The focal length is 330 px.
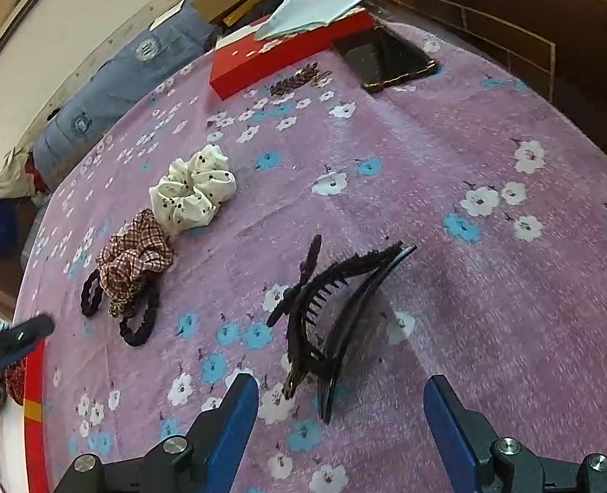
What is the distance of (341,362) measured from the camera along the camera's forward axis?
0.173m

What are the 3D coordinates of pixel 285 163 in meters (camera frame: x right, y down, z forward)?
(-0.017, -0.074, 0.289)

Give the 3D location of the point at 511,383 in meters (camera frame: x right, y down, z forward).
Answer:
(0.102, 0.065, 0.129)

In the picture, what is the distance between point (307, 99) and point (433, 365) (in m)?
0.295

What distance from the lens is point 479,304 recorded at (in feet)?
0.517

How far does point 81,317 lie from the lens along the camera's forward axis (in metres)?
0.332

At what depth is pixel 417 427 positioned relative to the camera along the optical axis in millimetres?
139

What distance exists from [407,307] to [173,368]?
6.97 inches

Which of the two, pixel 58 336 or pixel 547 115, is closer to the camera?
pixel 547 115

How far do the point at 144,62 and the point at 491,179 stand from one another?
5.702ft

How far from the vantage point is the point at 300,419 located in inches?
6.64

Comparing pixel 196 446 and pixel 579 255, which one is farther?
pixel 579 255

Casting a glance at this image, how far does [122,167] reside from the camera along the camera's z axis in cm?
49.5

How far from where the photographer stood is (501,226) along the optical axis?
17.4 centimetres

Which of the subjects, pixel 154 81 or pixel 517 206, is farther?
pixel 154 81

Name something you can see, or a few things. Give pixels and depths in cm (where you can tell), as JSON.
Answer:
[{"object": "phone", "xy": [383, 57], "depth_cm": 31.7}, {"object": "red box", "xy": [287, 57], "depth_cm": 40.0}, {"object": "beaded chain", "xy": [301, 82]}, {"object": "wooden cabinet", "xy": [507, 30]}]

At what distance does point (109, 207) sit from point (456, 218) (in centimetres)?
46.2

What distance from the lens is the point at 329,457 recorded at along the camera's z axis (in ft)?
0.489
